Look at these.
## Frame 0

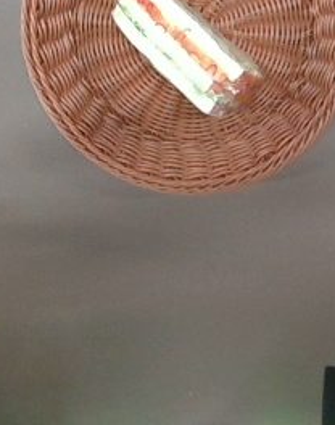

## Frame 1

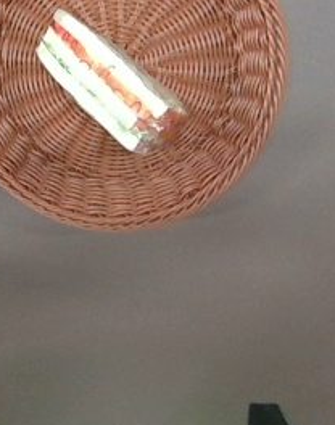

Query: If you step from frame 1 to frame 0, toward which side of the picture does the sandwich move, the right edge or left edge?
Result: Right edge
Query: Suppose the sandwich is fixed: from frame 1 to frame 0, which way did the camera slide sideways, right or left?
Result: Left
